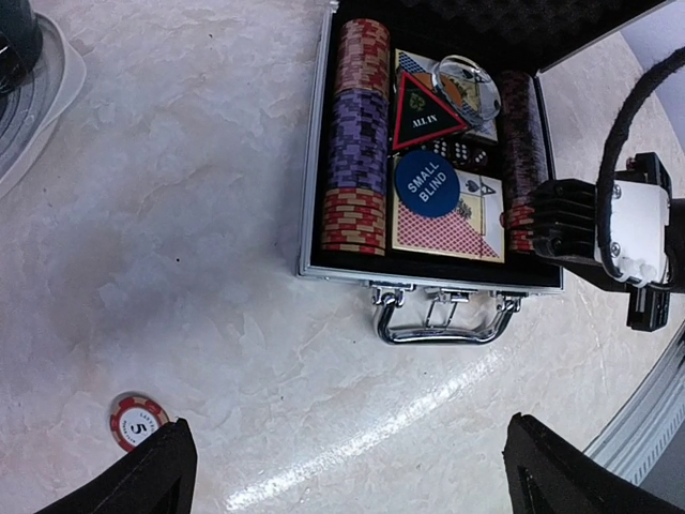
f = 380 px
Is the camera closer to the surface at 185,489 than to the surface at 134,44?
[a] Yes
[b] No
[a] Yes
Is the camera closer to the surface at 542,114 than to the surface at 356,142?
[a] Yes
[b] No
[b] No
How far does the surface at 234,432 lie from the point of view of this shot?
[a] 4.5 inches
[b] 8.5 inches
[b] 8.5 inches
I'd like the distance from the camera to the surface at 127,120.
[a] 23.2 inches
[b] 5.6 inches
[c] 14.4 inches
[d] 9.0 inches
[d] 9.0 inches
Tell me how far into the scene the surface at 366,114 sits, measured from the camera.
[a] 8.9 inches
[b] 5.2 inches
[a] 8.9 inches
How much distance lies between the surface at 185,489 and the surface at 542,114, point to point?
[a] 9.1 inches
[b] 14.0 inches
[b] 14.0 inches
